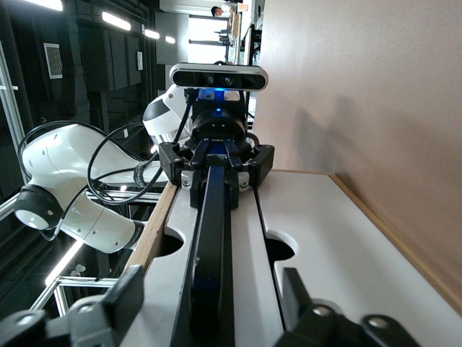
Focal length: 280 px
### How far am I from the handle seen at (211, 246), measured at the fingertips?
about 2.9 cm

